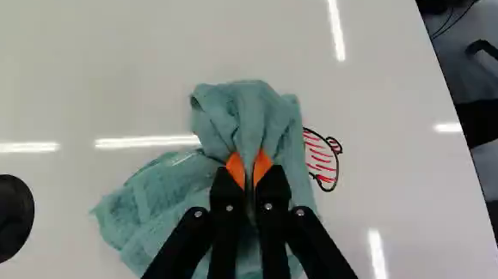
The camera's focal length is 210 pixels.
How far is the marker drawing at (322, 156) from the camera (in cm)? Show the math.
Actual span ≈ 5.4 cm
Endpoints: (322, 137), (322, 191)
Span in the image = 191 - 137 = 54 px
Depth = focal length * actual span / span in the image = 210 * 5.4 / 54 = 21.0 cm
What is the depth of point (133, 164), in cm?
21.0
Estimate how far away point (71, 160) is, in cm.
21.1
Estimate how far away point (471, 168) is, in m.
0.209
